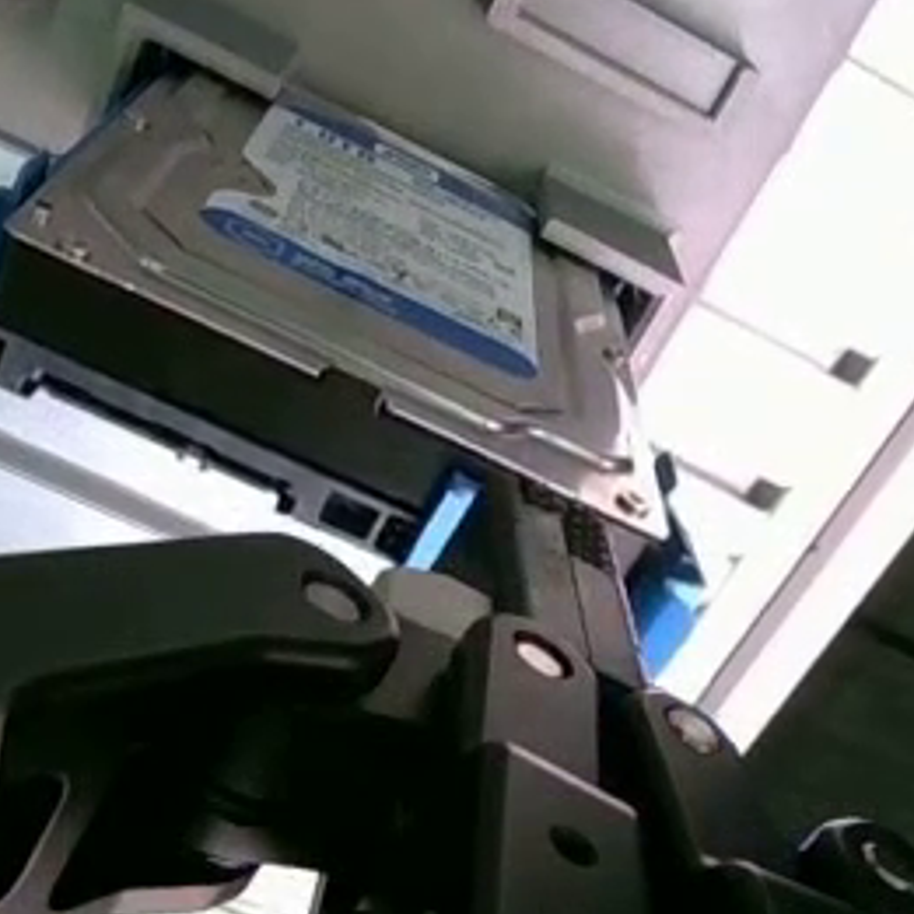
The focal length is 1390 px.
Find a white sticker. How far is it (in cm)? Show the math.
Pixel: (372, 218)
Edges: (246, 157), (530, 295)
Size in pixels = sqrt((530 - 246)**2 + (295 - 157)**2) = 316 px
True size ~ 5.6 cm
Distance = focal length * true size / size in pixels = 1390 * 5.6 / 316 = 24.6 cm
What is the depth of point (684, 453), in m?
0.36
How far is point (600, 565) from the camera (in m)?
0.16
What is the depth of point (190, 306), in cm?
18.6
